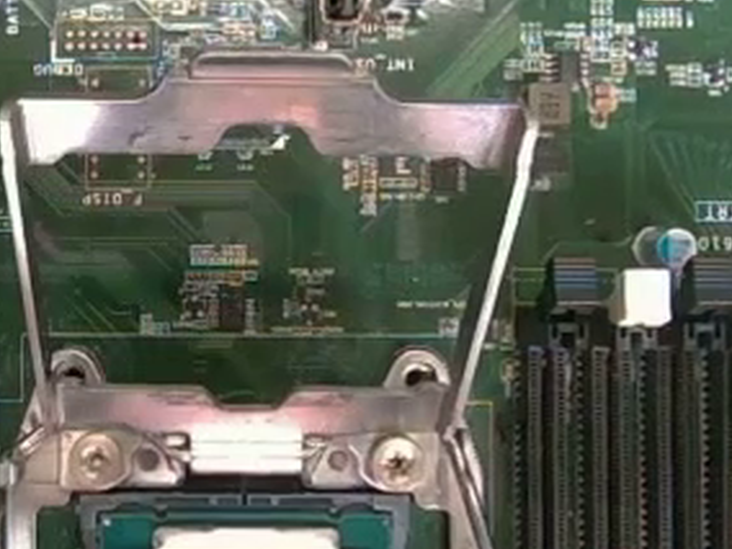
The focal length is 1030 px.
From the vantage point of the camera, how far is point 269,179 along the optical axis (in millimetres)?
166

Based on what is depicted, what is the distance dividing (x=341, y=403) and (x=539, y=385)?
1.27 inches

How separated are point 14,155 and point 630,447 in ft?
0.353

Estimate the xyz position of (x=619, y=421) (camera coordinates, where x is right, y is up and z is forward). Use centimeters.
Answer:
(3.9, -2.3, 17.0)

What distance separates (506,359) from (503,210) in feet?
0.079

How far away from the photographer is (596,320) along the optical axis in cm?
16.6

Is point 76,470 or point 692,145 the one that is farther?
point 692,145

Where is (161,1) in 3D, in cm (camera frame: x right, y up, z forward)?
(-3.3, 4.5, 16.4)

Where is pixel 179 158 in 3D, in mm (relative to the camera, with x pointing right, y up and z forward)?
(-30, 19, 163)

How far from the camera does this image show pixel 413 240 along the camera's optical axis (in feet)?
0.555

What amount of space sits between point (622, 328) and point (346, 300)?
4.2 centimetres

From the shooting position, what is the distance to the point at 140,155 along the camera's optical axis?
0.533 feet

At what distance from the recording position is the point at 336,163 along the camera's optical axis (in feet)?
0.550

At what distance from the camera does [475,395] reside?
16.9 centimetres

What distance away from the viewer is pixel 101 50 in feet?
0.532

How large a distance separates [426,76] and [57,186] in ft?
0.205

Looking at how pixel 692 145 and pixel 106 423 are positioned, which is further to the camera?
pixel 692 145

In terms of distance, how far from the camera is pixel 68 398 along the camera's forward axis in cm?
15.6

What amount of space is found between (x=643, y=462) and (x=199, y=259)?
0.252 feet

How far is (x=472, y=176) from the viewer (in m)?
0.171
